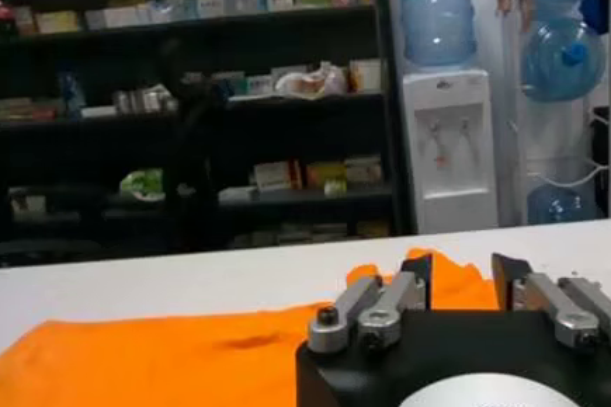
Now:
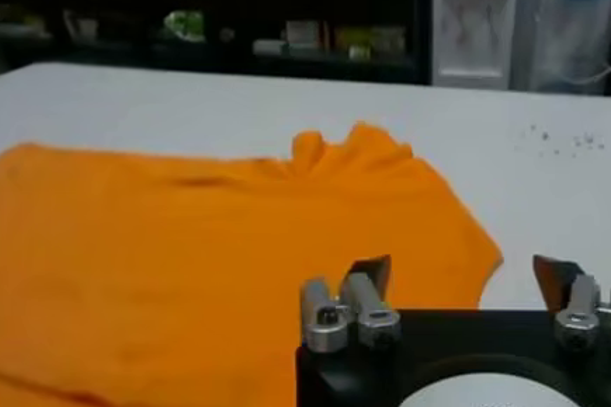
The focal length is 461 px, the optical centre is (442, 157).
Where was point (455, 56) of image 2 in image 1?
[437, 177]
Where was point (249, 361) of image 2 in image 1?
out of view
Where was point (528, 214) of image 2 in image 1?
out of view
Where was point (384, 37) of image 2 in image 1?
[359, 166]
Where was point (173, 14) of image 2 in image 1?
[130, 176]
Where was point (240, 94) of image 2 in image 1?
[192, 281]
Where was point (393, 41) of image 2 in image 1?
[370, 169]
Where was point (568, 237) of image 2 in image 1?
out of view
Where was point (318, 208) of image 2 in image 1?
out of view
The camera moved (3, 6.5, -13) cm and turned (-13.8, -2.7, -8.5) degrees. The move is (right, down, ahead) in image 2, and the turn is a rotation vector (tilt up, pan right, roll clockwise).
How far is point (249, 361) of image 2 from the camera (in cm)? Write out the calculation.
In image 1: out of view, so can't triangulate
Depth ≈ 29.6 cm
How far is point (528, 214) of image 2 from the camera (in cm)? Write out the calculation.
In image 1: out of view, so can't triangulate
Depth ≈ 44.6 cm
